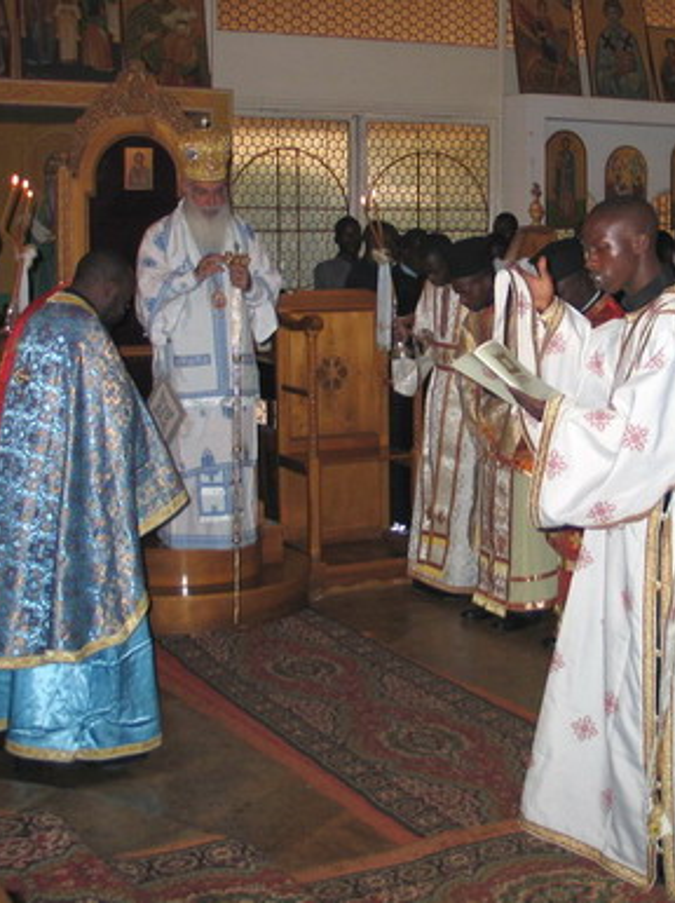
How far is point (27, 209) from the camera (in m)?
5.316
